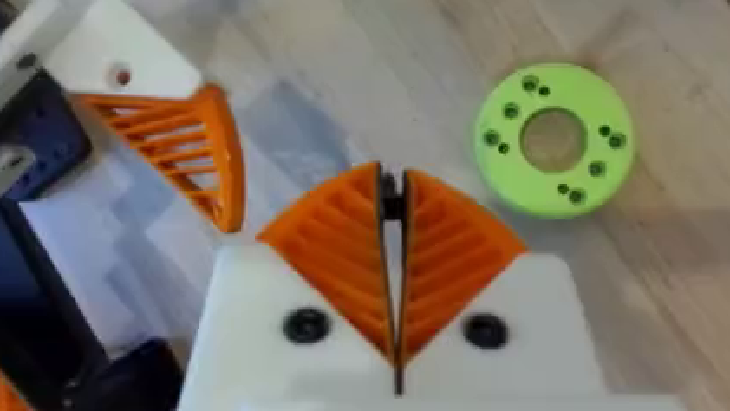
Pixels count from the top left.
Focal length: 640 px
The breadth of the green round disc located at 547,85 is about 8.9 cm.
